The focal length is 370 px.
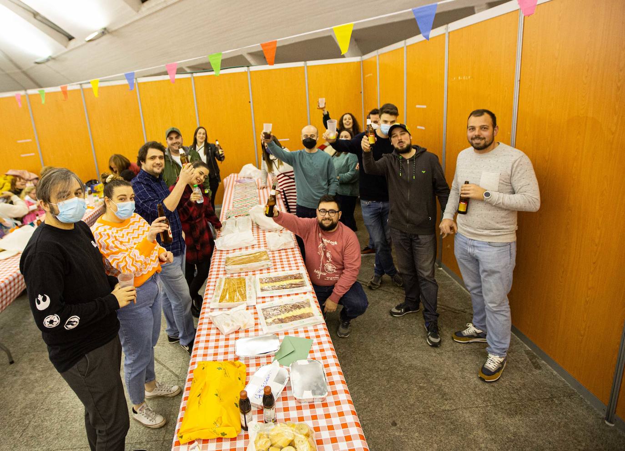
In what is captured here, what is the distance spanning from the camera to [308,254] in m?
2.87

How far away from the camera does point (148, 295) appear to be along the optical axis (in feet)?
7.01

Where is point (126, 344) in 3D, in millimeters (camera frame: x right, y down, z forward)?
(-1065, 681, 2113)

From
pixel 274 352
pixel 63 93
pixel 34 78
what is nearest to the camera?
pixel 274 352

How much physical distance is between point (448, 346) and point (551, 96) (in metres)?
1.96

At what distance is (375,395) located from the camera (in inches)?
100

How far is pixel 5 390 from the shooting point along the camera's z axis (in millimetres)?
2855

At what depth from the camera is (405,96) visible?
4.71 meters

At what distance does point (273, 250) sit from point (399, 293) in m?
1.60

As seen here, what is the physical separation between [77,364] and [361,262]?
11.6ft

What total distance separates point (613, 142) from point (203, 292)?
378 cm

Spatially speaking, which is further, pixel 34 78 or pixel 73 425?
pixel 34 78

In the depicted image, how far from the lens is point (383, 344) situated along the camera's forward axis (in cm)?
307

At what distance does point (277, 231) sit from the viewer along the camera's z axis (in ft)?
10.9

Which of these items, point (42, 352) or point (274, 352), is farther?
point (42, 352)

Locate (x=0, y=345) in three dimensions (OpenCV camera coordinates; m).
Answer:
(-2.71, 1.04, 3.22)

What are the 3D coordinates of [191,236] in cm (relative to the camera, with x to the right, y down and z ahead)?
(-106, 10, 323)

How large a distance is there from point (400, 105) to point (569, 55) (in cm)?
274

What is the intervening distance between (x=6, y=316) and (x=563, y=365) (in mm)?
5205

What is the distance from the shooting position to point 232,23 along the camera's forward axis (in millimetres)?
7664

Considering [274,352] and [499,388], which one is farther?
[499,388]

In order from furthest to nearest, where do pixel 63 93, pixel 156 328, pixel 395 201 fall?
pixel 63 93
pixel 395 201
pixel 156 328

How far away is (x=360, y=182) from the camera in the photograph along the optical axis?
3840 mm
